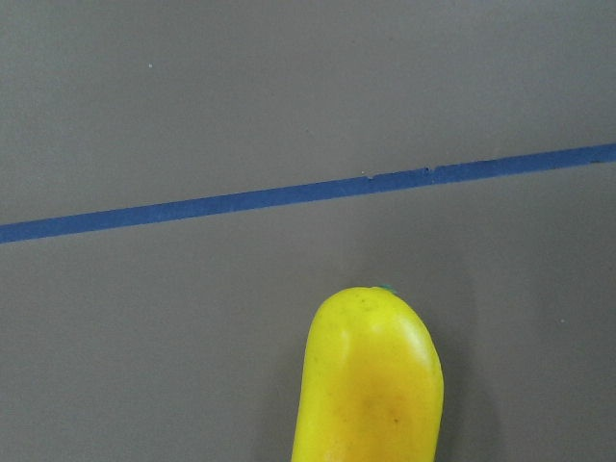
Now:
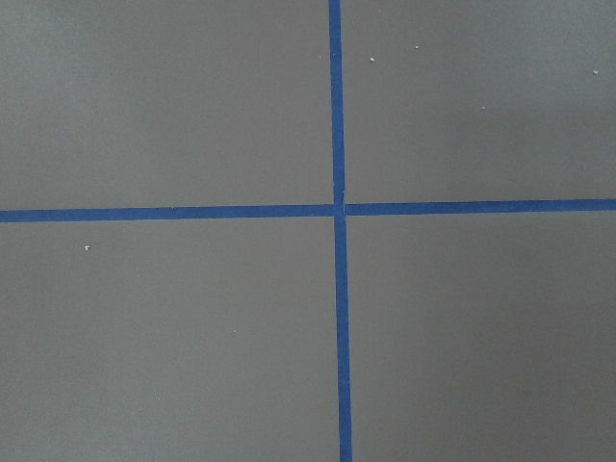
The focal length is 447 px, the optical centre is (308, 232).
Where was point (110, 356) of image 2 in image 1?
out of view
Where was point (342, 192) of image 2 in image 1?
out of view
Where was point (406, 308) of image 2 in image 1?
[54, 384]
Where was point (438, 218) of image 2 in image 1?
[97, 236]
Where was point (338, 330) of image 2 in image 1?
out of view
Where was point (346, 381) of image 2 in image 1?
out of view
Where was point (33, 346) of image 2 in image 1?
out of view
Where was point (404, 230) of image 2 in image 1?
[47, 261]
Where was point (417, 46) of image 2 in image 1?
out of view
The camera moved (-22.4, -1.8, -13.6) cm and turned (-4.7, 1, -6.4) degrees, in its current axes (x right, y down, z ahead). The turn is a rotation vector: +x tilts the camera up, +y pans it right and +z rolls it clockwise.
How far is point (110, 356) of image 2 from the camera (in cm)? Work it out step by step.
In image 1: out of view, so can't triangulate
Depth by eye ≈ 36.6 cm
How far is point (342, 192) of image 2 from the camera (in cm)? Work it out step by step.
In image 1: out of view, so can't triangulate
Depth by eye ≈ 37.2 cm
